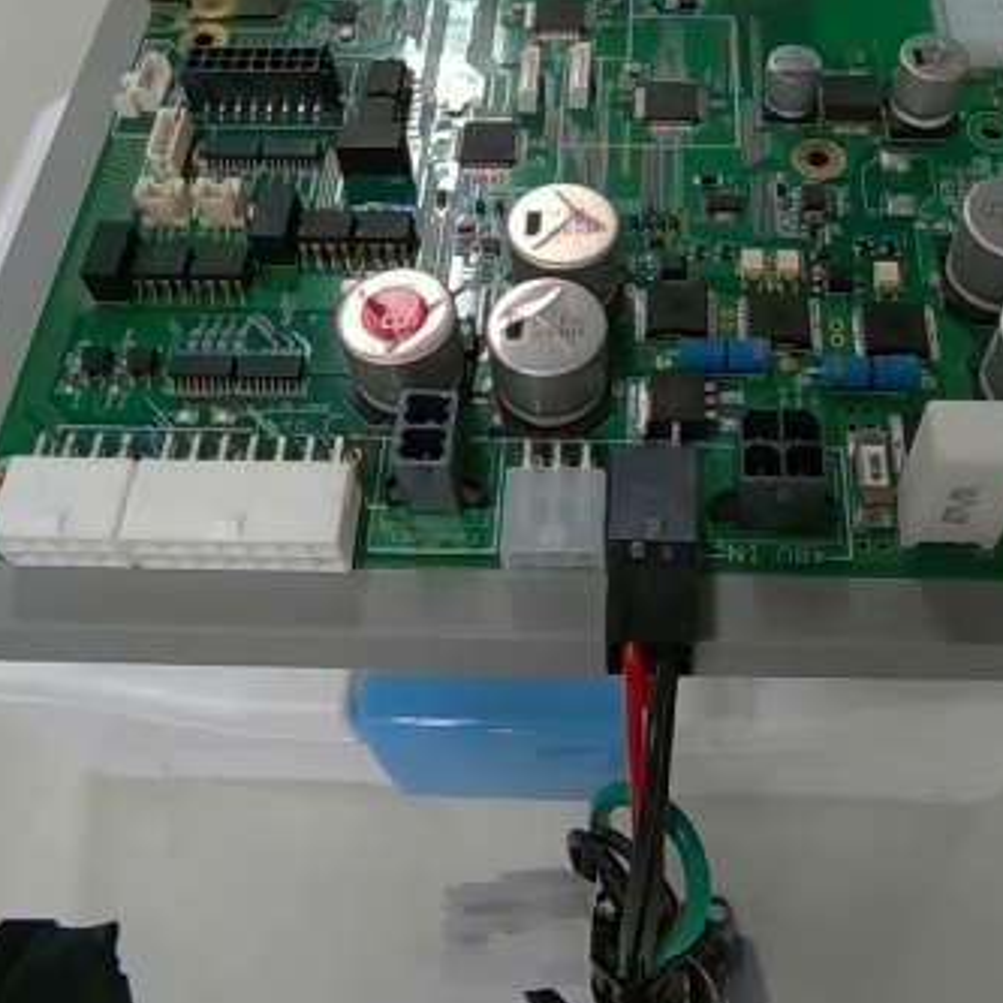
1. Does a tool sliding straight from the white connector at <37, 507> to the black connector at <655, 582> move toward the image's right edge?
Yes
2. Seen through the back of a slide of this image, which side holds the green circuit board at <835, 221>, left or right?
Left
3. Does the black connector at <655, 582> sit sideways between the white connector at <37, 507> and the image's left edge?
No
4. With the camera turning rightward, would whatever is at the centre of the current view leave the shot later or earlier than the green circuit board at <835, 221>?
Earlier
